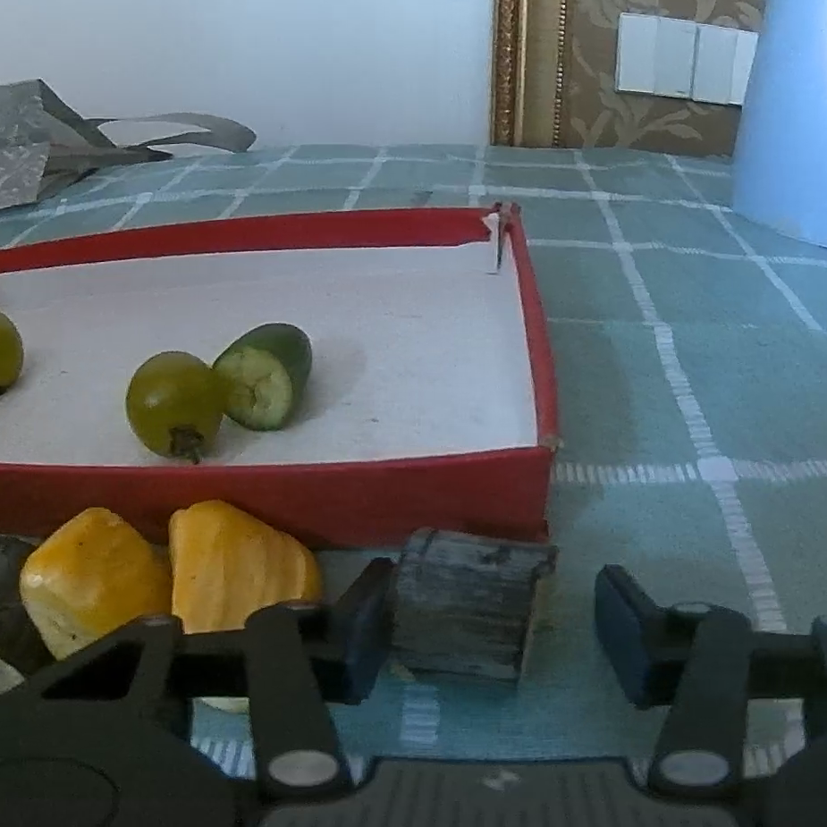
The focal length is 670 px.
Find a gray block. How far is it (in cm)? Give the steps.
Location: (469, 609)
Edges: (461, 676), (477, 536)
Span in pixels = √((477 − 461)² + (676 − 536)²) = 141 px
Physical span ≈ 3.0 cm
Distance = focal length × physical span / span in pixels = 670 × 3.0 / 141 = 14.3 cm
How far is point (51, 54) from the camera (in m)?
0.637
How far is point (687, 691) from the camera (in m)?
0.071
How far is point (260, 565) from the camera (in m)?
0.147
